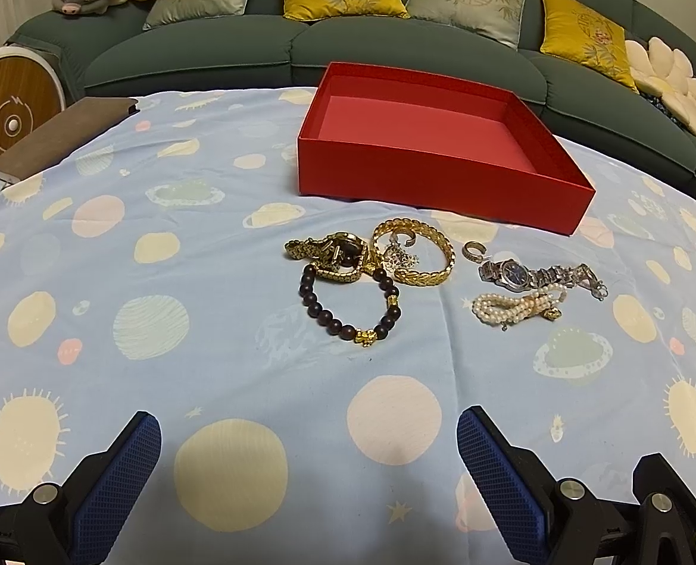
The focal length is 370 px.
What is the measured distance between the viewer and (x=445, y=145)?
0.365 m

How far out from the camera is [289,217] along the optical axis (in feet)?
0.875

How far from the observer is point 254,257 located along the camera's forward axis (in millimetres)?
236

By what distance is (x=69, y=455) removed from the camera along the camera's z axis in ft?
0.439

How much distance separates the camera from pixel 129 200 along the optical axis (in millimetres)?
275

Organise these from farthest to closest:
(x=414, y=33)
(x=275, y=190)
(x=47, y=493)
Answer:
(x=414, y=33) → (x=275, y=190) → (x=47, y=493)

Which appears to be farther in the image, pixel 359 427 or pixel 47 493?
pixel 359 427

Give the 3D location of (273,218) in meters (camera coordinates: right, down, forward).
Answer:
(-0.054, -0.047, 0.264)

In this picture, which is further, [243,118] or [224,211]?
[243,118]

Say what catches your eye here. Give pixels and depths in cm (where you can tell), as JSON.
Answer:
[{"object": "counter", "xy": [202, 281], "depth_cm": 21.9}, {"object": "red box", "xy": [434, 150]}, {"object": "gold watch", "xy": [333, 256], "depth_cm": 23.4}, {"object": "dark bead bracelet", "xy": [349, 305]}, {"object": "small silver charm", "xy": [398, 261], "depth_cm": 24.3}]

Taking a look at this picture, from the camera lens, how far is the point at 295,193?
0.940ft

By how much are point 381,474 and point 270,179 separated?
0.793ft

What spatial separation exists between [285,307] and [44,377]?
0.158 metres

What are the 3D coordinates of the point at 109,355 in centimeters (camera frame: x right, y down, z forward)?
(-13.6, 4.0, 17.7)

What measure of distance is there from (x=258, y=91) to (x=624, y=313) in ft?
1.574

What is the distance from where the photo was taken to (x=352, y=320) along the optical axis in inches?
8.22

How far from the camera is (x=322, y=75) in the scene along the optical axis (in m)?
0.864

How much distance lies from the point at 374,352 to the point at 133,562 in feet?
0.537
